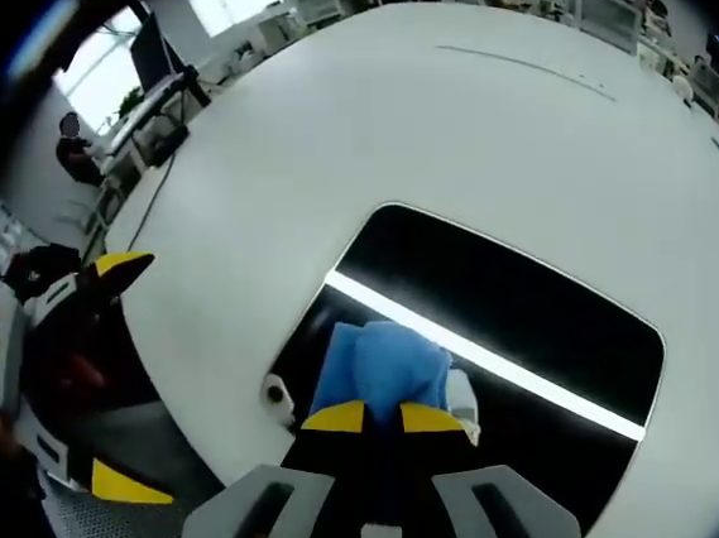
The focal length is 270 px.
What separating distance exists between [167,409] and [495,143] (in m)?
0.368

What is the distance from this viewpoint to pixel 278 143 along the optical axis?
26.6cm

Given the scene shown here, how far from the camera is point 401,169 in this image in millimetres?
198

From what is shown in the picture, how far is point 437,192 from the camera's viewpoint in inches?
7.07

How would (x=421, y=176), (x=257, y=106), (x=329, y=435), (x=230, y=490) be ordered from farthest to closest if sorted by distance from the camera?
1. (x=257, y=106)
2. (x=421, y=176)
3. (x=329, y=435)
4. (x=230, y=490)

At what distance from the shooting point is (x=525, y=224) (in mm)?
152

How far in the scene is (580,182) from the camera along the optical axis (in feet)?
0.498

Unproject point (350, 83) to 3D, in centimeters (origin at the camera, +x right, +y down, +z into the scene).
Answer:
(-1.4, -24.9, 29.5)

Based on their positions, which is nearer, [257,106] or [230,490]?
[230,490]

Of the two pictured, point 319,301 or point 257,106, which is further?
point 257,106

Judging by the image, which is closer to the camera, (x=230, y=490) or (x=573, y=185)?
(x=230, y=490)

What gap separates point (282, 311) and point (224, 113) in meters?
0.440

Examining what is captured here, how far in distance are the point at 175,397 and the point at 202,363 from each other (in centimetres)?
5.0

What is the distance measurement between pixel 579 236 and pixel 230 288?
10.33 inches

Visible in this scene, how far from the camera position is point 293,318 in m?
0.167

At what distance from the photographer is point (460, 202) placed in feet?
0.561

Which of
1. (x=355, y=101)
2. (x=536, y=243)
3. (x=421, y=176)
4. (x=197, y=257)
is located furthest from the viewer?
(x=355, y=101)

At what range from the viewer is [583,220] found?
140 millimetres

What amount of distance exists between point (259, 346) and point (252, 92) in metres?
0.472

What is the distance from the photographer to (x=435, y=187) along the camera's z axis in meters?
0.182

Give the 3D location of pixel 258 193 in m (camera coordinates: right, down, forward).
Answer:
(-0.096, -0.072, 0.234)

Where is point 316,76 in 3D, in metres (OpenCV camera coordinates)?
(-0.071, -0.309, 0.341)

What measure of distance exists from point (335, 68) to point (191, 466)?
1.714 ft
